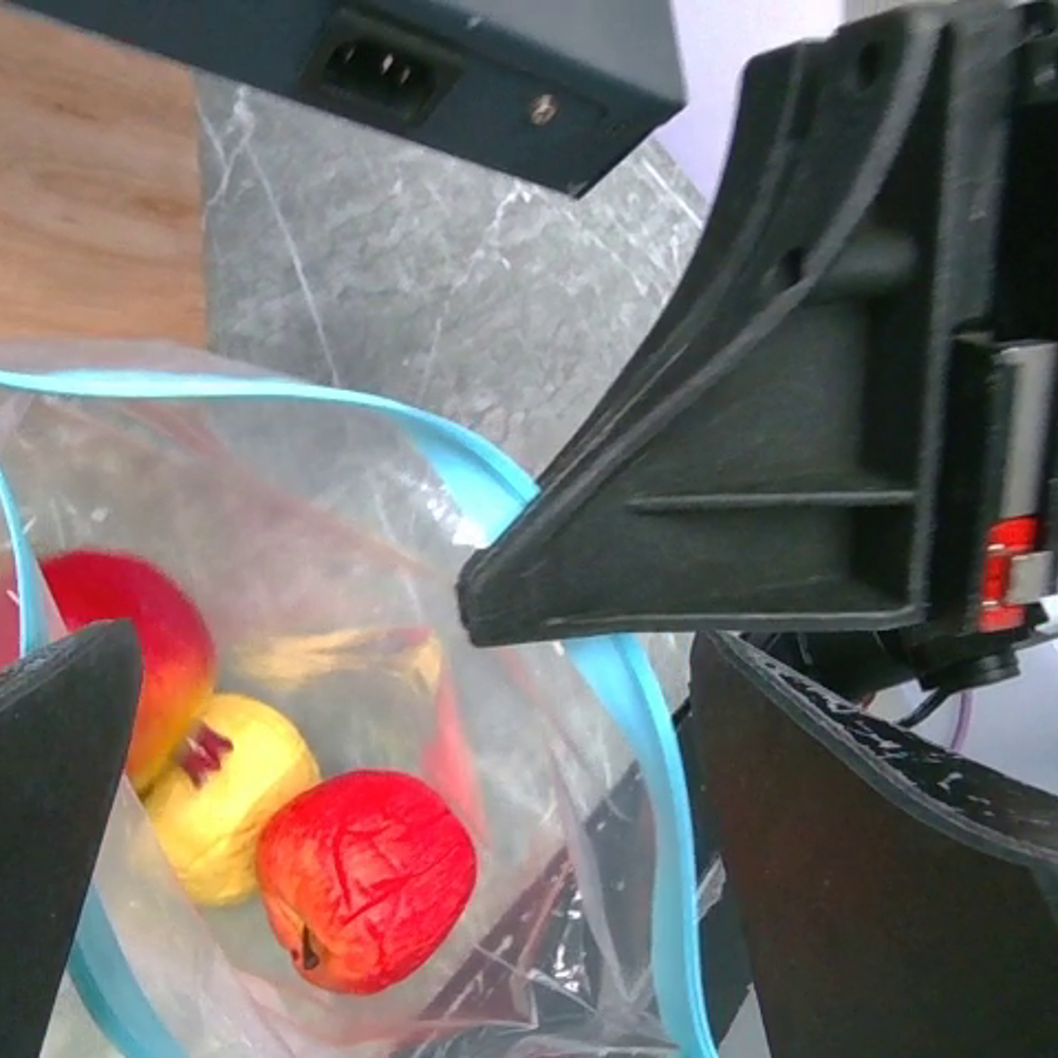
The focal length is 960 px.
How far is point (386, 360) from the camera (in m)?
0.54
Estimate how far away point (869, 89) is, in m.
0.15
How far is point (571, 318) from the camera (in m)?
0.64
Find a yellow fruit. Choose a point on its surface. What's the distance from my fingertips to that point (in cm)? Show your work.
Where the fingertips would meet: at (412, 647), depth ≈ 14.9 cm
Yellow fruit: at (210, 805), depth ≈ 29.4 cm
Forward = object depth − fingertip depth = 29.4 − 14.9 = 14.5 cm
Right of the fingertips ≈ -6.8 cm
Down from the fingertips ≈ 6.6 cm
Total distance = √(forward² + right² + down²) = √(14.5² + (-6.8)² + 6.6²) = 17.3 cm
